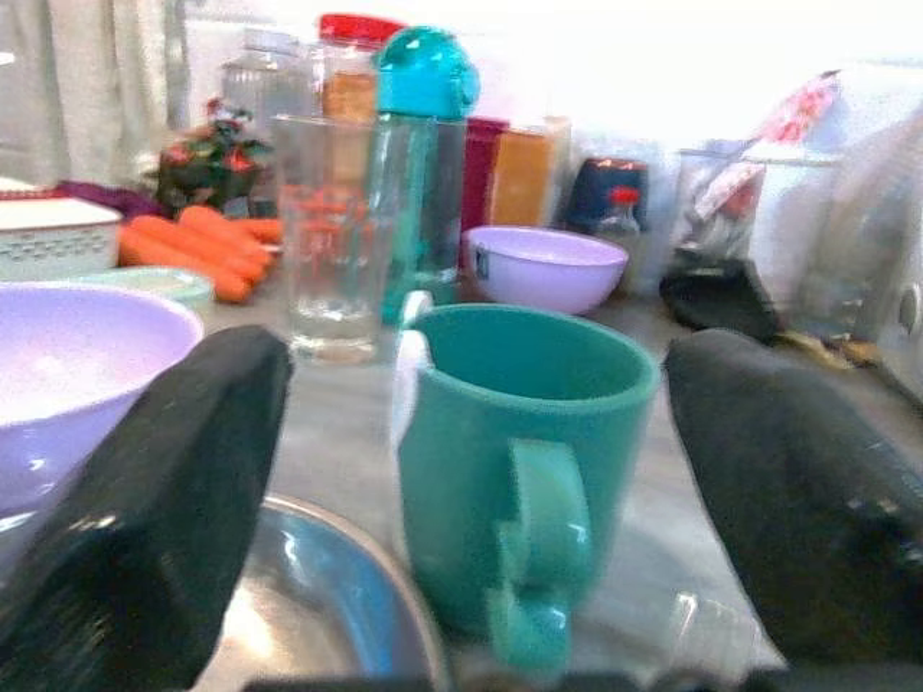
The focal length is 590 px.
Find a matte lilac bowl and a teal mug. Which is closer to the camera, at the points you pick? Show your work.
Matte lilac bowl: pixel (537, 267), depth ≈ 45.9 cm
Teal mug: pixel (521, 404), depth ≈ 14.5 cm
Compare the depths: 14.5 < 45.9
Closer to the camera: teal mug
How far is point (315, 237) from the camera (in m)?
0.354
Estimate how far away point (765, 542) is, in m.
0.072
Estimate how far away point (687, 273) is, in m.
0.531
